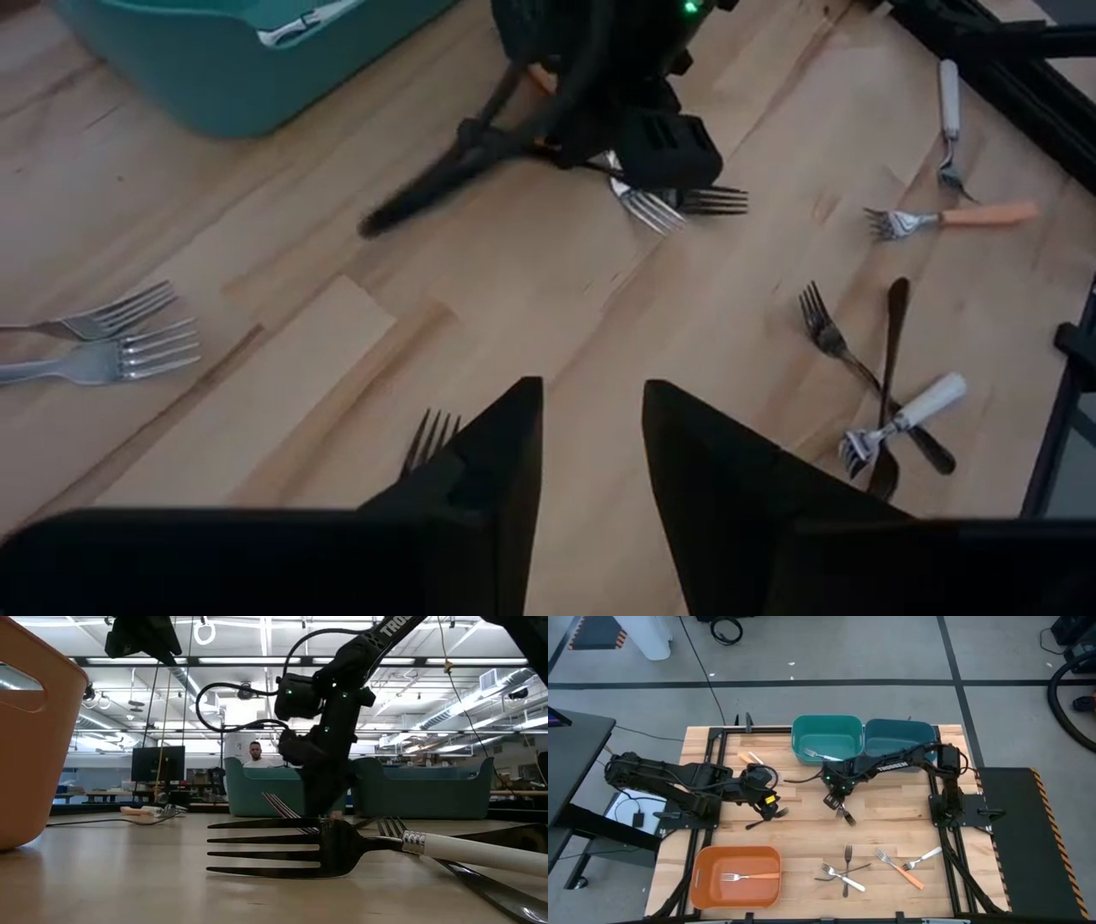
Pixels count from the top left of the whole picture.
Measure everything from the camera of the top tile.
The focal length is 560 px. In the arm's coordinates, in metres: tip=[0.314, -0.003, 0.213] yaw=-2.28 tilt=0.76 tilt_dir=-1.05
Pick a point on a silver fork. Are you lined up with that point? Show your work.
Silver fork: at (648, 209)
Going straight down, the gripper lands at: (450, 483)
Offset right in the image ≈ 0.125 m
Offset up in the image ≈ 0.189 m
Image right, in the arm's axes = (cos(yaw), sin(yaw)) = (cos(-2.28), sin(-2.28)) = (-0.651, -0.759)
Image up, in the arm's axes = (-sin(yaw), cos(yaw)) = (0.759, -0.651)
Move = offset right * image right + offset up * image up = 0.125 * (-0.651, -0.759) + 0.189 * (0.759, -0.651) = (0.062, -0.218) m
New position = tip + move = (0.314, -0.003) + (0.062, -0.218) = (0.376, -0.221) m
Length of the move = sqrt(0.062^2 + (-0.218)^2) = 0.227 m
Lined up (within 0.02 m)? 0.227 >= 0.02, so no
